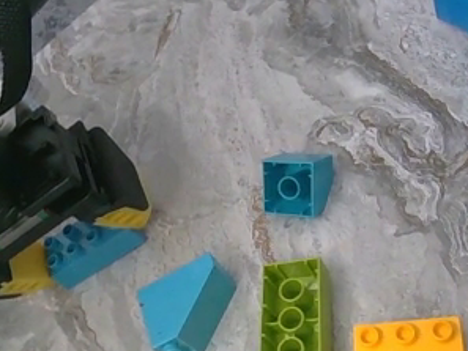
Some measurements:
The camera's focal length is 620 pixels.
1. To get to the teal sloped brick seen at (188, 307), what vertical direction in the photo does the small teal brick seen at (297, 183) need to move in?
down
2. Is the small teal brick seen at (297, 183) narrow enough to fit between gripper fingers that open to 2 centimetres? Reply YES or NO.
NO
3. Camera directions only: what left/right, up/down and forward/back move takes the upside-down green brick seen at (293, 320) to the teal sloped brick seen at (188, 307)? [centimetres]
left: 5, up: 1, forward: 1
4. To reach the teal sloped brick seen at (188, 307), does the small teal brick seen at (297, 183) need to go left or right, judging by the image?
left
